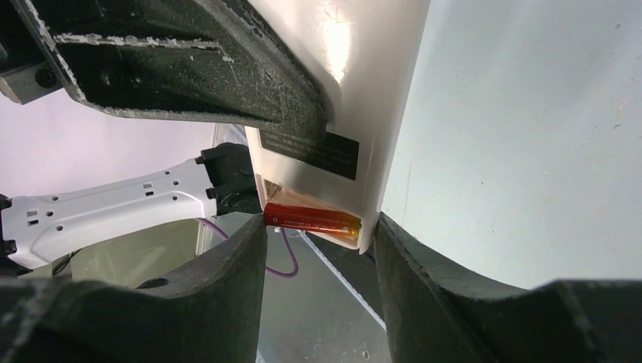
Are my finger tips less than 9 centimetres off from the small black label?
yes
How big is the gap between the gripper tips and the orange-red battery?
1.8 centimetres
